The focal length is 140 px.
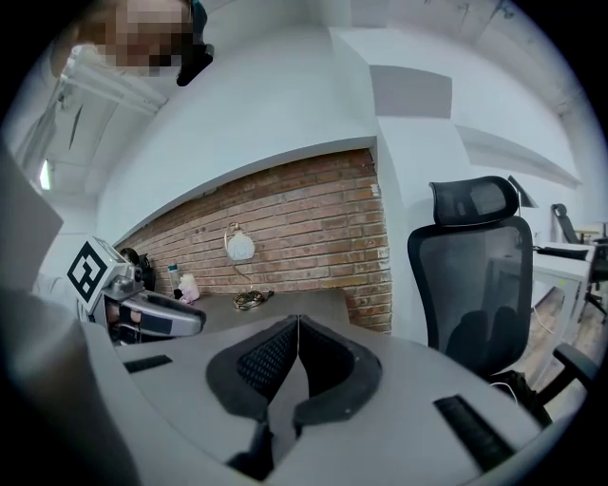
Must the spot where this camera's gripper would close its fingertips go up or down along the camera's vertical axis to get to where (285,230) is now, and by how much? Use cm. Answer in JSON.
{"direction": "up", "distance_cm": 12.5}

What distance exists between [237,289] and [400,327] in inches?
35.06

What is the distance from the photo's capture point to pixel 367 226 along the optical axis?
2.125 feet

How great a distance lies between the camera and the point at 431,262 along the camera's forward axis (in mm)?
327

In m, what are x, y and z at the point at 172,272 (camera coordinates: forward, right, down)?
(0.824, -0.947, 0.208)

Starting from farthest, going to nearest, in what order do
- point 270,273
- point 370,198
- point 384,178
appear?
1. point 270,273
2. point 370,198
3. point 384,178

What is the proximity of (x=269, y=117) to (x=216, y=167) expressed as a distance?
14.81 inches

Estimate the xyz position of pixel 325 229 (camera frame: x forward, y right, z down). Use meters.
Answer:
(0.688, 0.110, -0.073)

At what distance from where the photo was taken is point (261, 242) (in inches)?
29.80

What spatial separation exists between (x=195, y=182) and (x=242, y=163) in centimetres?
33.3

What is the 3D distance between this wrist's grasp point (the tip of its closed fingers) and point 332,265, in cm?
60.5

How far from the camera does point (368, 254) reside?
653 millimetres

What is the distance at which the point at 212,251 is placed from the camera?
0.83 meters

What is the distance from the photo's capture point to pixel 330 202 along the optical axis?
26.61 inches

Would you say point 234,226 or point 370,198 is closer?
point 370,198

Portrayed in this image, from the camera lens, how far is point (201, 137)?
2.134 ft

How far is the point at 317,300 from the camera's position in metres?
0.60

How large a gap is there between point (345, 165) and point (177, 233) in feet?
4.08

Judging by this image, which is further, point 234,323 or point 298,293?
point 298,293

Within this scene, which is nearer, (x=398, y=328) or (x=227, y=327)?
(x=227, y=327)

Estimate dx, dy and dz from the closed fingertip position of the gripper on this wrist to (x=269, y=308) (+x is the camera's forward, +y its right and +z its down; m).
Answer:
(0.468, -0.135, 0.223)

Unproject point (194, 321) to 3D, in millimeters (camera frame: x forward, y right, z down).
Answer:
(143, -136, 97)

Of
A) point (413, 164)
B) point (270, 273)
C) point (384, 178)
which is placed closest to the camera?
point (413, 164)

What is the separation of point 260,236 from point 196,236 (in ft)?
1.69

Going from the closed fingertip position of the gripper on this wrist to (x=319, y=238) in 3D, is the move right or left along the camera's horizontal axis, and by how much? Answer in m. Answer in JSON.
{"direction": "right", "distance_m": 0.090}

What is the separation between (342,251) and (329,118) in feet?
2.06

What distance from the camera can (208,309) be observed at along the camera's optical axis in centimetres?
60.6
